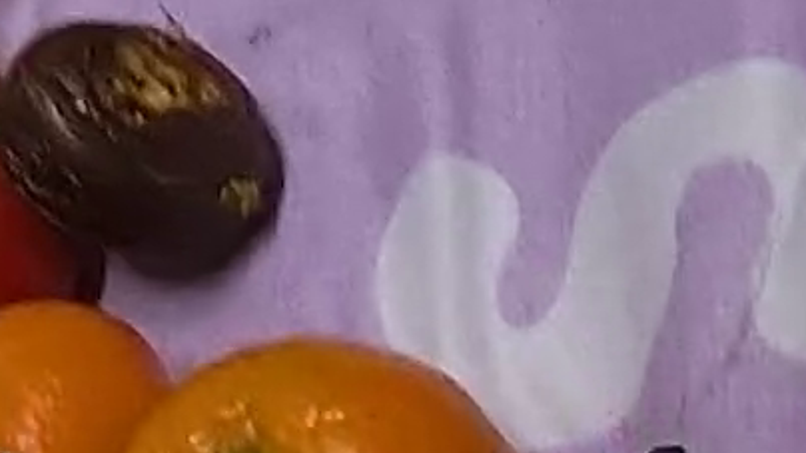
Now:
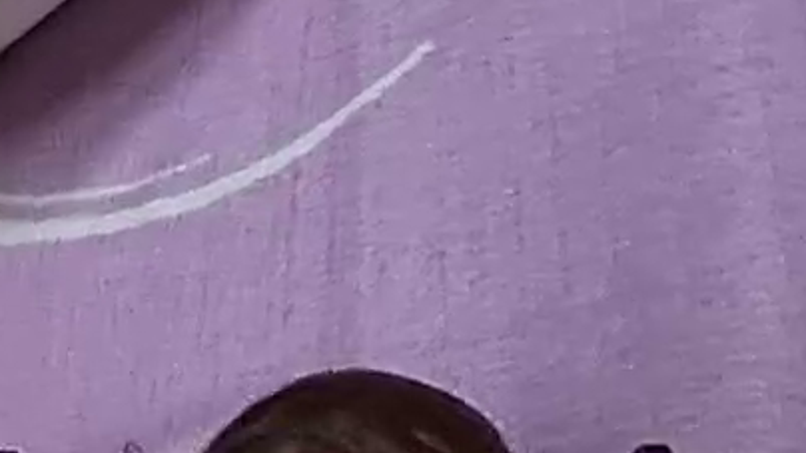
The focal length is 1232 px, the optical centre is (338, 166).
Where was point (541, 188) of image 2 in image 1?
out of view
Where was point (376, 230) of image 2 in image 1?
out of view
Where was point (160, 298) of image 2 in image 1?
out of view
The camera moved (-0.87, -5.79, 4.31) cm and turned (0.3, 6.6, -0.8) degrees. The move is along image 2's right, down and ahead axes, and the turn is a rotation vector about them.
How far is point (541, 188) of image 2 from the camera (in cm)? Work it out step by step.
Same point in image 1: out of view, so can't triangulate
Depth by eye: about 15.9 cm
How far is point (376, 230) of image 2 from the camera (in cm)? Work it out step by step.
Same point in image 1: out of view, so can't triangulate
Depth by eye: about 16.4 cm
